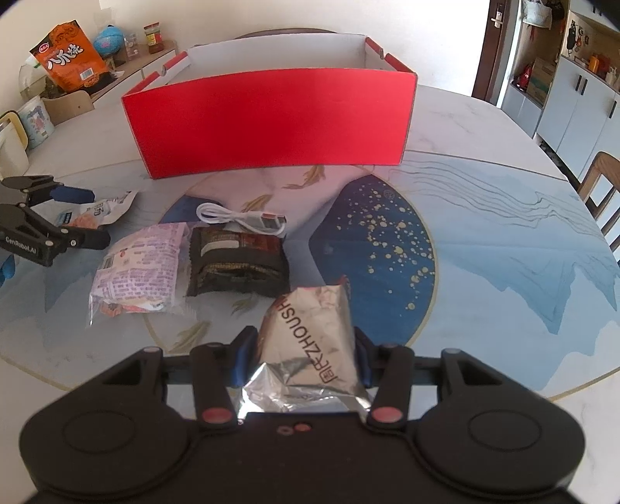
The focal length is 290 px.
Of pixel (x=283, y=50) and pixel (x=382, y=37), the lower depth value goes to pixel (x=283, y=50).
As far as I can tell, pixel (x=271, y=171) is 28.6 cm from the camera.
From where the picture was taken, pixel (x=248, y=305) is about 19.6 cm away.
Of pixel (x=111, y=267) and pixel (x=380, y=211), the one nearer the lens is pixel (x=111, y=267).
The estimated depth of pixel (x=524, y=170) from the camera is 30.2 cm.
